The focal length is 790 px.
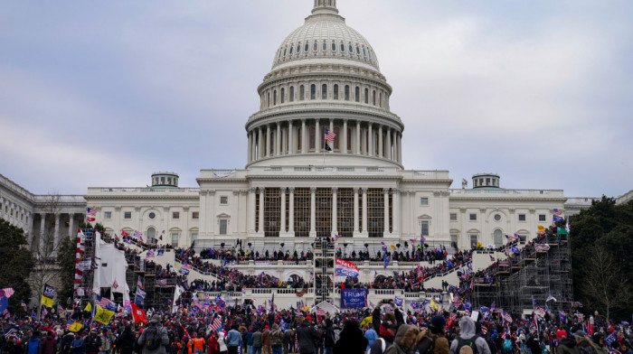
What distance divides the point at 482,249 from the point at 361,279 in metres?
12.4

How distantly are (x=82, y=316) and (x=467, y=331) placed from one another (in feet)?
115

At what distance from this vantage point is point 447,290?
66312 mm

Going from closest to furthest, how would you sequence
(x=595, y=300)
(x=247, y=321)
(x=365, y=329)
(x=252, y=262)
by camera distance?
(x=365, y=329)
(x=247, y=321)
(x=595, y=300)
(x=252, y=262)

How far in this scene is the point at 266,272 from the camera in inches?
3029

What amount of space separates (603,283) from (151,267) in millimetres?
35917

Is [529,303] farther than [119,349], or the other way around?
[529,303]

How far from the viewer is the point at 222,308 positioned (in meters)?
53.8

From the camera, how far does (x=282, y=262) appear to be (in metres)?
76.9

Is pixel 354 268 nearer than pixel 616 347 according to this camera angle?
No

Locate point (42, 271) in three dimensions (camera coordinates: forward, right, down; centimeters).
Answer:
(6656, -2302, 793)

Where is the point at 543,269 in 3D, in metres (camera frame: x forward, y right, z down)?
(61.50, 17.56, 7.18)

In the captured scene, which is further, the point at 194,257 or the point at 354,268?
the point at 194,257

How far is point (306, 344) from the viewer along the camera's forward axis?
25.7 m

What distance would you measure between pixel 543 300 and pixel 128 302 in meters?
34.6

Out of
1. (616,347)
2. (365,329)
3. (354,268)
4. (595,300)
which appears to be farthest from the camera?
(595,300)

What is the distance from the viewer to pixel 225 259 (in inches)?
3108

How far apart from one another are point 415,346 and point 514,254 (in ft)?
174

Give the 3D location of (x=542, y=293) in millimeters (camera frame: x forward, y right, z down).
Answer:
(61000, 17344, 9002)

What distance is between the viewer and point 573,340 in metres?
18.1

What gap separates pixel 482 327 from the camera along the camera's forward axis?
25453 mm

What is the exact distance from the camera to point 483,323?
108ft

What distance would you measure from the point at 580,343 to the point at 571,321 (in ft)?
92.4
